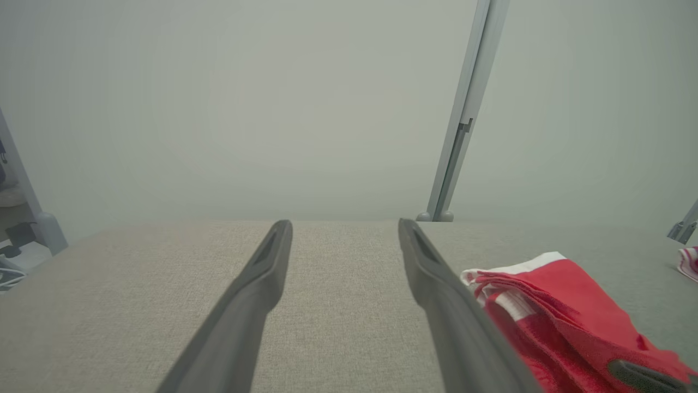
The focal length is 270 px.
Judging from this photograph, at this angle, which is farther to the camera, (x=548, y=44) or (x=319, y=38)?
(x=548, y=44)

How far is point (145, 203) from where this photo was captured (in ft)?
2.087

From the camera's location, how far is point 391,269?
0.319 m

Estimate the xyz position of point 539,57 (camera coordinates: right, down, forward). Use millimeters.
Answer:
(454, -360, 621)

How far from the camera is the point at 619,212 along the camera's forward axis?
0.866 metres

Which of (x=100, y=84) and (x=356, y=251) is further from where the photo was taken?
(x=100, y=84)

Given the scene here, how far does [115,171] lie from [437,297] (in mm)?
775

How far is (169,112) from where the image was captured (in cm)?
55.6

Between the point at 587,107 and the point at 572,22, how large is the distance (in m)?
0.223

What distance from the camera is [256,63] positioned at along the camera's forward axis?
54.3 cm

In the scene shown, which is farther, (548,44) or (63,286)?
(548,44)

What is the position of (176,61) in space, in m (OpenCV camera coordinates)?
(-0.347, -0.291, 0.518)

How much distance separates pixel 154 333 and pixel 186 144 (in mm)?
491

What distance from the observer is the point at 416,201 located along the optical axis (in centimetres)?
74.9

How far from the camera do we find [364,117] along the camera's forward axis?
62.5cm

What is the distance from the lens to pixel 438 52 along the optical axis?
0.585 m

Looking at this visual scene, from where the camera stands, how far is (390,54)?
573mm

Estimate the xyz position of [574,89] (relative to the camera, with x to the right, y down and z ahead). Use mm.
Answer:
(577, -304, 662)

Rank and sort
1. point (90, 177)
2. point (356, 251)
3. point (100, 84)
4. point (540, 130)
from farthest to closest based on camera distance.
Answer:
1. point (540, 130)
2. point (90, 177)
3. point (100, 84)
4. point (356, 251)

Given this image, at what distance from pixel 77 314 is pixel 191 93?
469 mm

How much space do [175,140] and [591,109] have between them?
1.050 meters

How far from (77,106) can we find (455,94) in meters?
0.826

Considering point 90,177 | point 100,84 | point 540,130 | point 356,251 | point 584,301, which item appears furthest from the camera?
point 540,130
